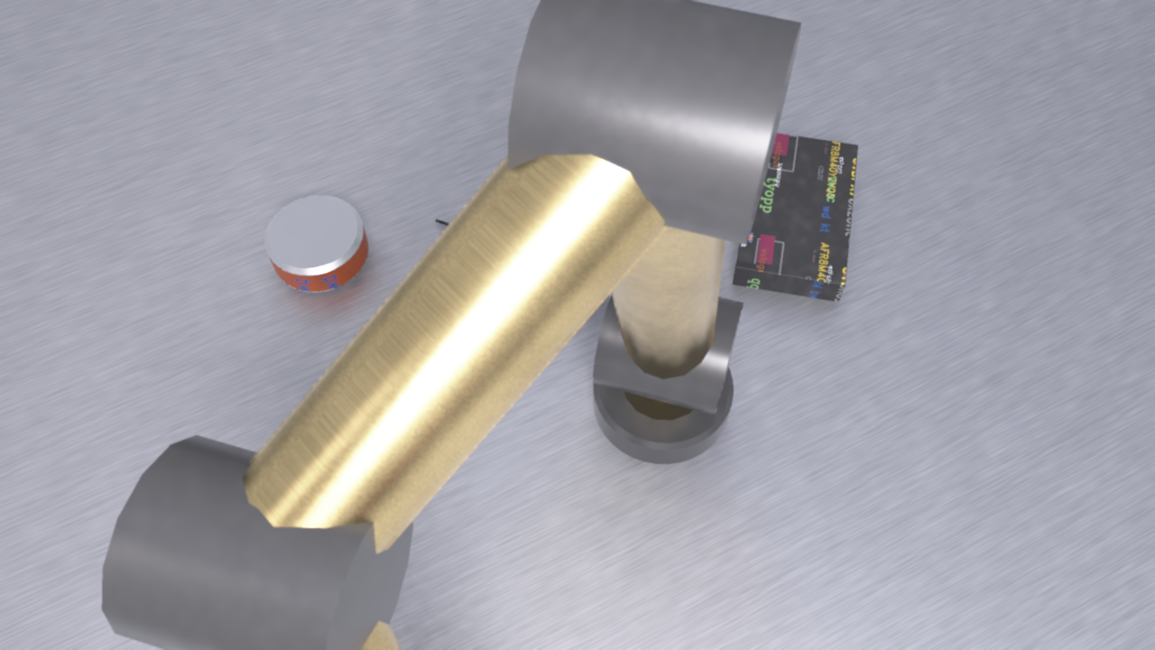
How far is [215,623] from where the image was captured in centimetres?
39.2

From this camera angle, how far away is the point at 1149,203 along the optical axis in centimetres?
96.2

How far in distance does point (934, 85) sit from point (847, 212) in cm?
21.1

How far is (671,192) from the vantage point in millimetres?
379

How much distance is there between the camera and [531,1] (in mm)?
1106

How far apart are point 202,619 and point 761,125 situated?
0.887 ft

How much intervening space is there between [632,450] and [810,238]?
250 millimetres

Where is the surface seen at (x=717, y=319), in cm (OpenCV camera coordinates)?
(9.8, -0.4, 74.1)

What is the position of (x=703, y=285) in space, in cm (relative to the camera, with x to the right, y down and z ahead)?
(6.5, -2.0, 54.7)

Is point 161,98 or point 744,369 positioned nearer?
point 744,369

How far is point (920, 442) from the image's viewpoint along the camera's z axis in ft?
2.766

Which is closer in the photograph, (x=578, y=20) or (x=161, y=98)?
(x=578, y=20)

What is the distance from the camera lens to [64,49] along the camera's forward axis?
1.077 meters

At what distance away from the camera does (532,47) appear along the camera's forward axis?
0.373 m

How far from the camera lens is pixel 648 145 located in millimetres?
370

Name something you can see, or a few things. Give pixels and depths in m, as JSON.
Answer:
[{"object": "can", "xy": [317, 243], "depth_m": 0.906}]

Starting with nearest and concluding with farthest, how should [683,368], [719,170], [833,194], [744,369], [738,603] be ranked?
[719,170] < [683,368] < [738,603] < [744,369] < [833,194]

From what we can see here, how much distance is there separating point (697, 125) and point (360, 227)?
0.600 metres
